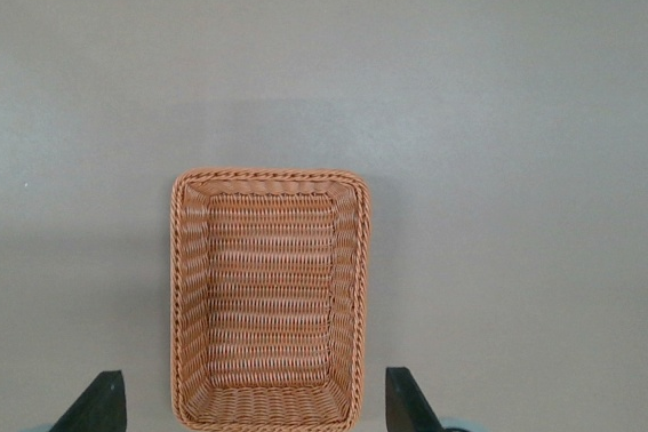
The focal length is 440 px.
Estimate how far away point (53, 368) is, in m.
0.624
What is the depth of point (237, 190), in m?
0.588
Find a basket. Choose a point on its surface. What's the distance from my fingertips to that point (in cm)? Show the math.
Where the fingertips would meet: at (255, 376), depth: about 16.4 cm
Basket: at (271, 242), depth: about 60.3 cm
Ahead = object depth - fingertip depth = 60.3 - 16.4 = 43.9 cm
Right of the fingertips: about -0.8 cm
Down from the fingertips: about -2.3 cm
Total distance = sqrt(ahead^2 + right^2 + down^2) = sqrt(43.9^2 + (-0.8)^2 + (-2.3)^2) = 44.0 cm
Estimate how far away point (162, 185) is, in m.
0.603
